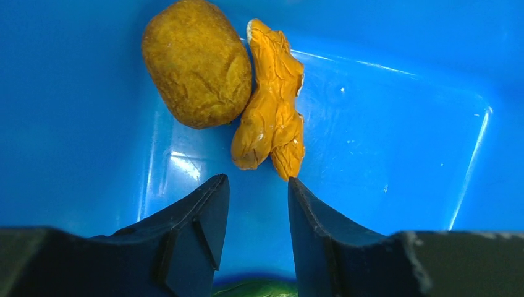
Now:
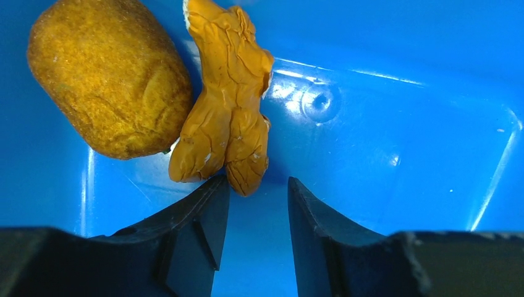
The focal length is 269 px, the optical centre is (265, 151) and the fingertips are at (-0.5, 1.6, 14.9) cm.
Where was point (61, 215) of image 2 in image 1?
[123, 185]
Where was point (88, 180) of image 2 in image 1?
[151, 151]
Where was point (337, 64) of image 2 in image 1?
[349, 57]
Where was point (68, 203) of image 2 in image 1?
[131, 174]
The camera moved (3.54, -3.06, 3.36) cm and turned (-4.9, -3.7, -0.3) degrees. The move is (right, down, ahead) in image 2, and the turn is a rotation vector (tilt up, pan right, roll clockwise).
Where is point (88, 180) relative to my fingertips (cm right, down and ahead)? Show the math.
Same point in image 1: (151, 151)
Lens distortion: small
Without the rotation = (151, 151) rotated by (4.9, 3.7, 0.3) degrees = (171, 128)
Parallax in x = 171 - 88 = 83 px
Pixels from centre = 171 - 265 = -94 px
Depth = (focal length * move right - pixels from centre * move ahead) / parallax = (269 * 3.54 - (-94) * 3.36) / 83 = (952.26 - (-315.84)) / 83 = 1268.1 / 83 = 15.3 cm
Right of the camera = (x - centre x) * depth / focal length = (88 - 265) * 15.3 / 269 = -10.1 cm
Down from the camera = (y - centre y) * depth / focal length = (180 - 151) * 15.3 / 269 = 1.6 cm
From the fingertips = (right, down, depth) - fingertips = (-10.1, 1.6, 15.3) - (-0.5, 1.6, 14.9) = (-9.6, 0.0, 0.4) cm
Between the fingers? no
